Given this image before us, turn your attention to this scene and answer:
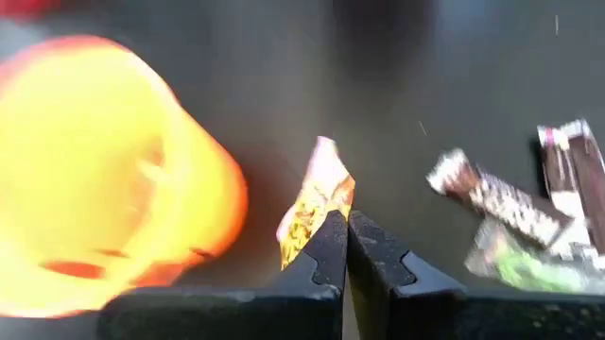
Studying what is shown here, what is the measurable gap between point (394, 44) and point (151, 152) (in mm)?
228

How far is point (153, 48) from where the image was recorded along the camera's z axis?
321mm

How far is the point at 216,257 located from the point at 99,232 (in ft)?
0.300

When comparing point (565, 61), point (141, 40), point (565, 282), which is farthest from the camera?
point (141, 40)

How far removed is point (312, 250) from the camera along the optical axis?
2.86 inches

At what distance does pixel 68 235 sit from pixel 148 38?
219 millimetres

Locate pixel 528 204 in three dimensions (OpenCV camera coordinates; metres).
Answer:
(0.143, 0.020, 0.194)

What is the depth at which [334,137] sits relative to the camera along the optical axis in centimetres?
25.3

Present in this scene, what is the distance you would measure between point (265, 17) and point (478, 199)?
0.248 m

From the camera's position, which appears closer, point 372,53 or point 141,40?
point 372,53

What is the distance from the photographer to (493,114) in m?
0.228

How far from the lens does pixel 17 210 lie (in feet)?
0.642

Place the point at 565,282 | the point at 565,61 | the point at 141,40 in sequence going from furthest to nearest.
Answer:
the point at 141,40, the point at 565,61, the point at 565,282

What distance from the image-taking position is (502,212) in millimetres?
199

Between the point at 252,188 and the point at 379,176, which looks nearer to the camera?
the point at 379,176

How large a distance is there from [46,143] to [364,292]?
0.239 m

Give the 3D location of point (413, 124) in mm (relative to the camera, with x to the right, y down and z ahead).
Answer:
(85, -38, 240)

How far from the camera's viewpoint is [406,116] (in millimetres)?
243

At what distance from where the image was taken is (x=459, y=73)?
0.790 feet

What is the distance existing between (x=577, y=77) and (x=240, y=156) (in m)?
0.264

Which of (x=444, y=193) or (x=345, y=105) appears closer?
(x=444, y=193)

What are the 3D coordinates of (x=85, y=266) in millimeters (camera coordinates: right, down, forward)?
(-148, 63, 204)

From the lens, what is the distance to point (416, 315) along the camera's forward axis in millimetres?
45
